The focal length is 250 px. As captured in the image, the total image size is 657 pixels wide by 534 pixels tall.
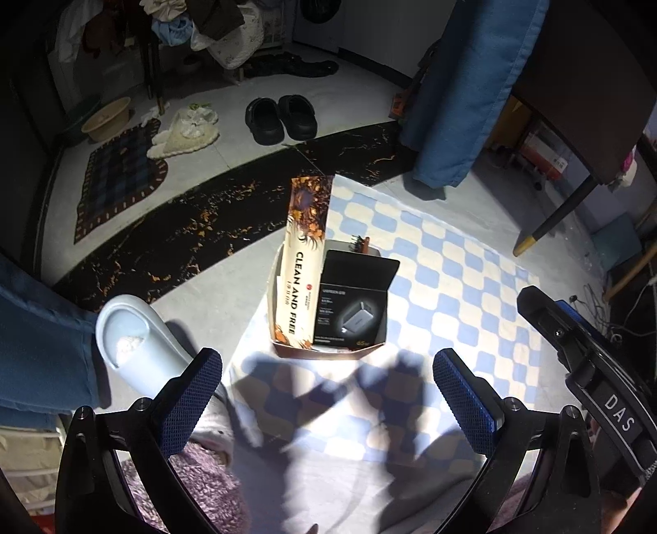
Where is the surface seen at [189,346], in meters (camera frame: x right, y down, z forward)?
(-0.252, 0.124, 0.398)

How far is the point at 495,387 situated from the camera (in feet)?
1.422

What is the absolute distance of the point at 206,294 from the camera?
0.447 meters

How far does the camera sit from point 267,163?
63.8 cm

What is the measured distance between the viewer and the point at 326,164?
66.4 cm

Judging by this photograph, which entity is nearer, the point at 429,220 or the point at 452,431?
the point at 452,431

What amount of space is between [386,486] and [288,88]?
140.2cm

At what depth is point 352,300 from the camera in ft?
1.104

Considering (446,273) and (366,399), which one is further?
(446,273)

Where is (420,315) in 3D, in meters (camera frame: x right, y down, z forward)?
(0.189, 0.077, 0.488)

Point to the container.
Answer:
(331, 353)

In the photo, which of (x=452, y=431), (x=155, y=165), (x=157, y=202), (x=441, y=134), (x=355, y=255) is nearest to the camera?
(x=355, y=255)

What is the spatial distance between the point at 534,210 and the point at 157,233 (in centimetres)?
133.6

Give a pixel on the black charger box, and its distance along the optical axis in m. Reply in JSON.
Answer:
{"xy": [353, 304], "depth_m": 0.338}

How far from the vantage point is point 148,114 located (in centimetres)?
74.0

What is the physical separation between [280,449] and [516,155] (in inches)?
52.88

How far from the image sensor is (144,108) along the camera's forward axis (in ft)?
2.521

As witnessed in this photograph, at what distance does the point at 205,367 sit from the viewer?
3.46 inches

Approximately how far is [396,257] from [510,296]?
350 mm
